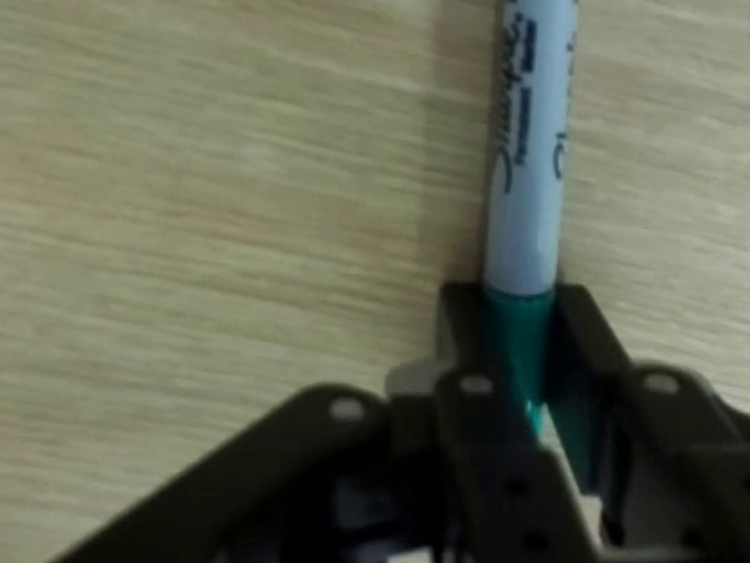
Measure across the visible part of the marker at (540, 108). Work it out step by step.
Real size ≈ 1.1 cm
Edges: (499, 105), (566, 111)
Apparent size = sqrt((566 - 499)^2 + (111 - 105)^2) = 67 px
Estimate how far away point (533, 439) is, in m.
0.113
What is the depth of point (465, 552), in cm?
9.1
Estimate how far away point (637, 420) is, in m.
0.121
